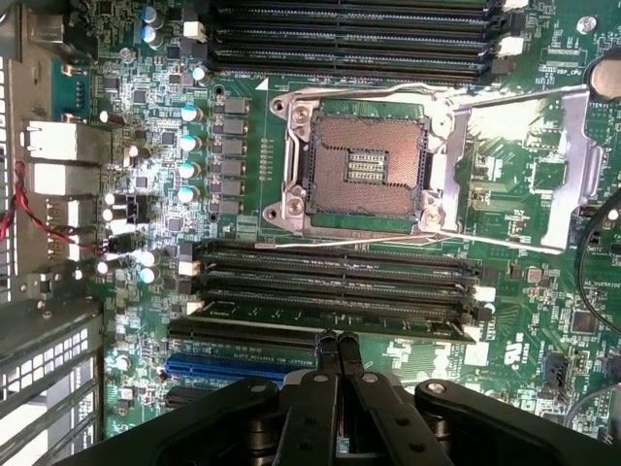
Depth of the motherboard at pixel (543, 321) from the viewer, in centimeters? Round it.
Approximately 20 centimeters.

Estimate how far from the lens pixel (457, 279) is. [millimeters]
Approximately 197 millimeters.

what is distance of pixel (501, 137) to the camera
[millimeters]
Approximately 189 millimeters.

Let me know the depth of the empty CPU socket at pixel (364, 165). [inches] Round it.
Approximately 8 inches.

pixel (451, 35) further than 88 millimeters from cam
Yes.

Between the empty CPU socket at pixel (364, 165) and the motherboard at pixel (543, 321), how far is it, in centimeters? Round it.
Approximately 13 centimeters.

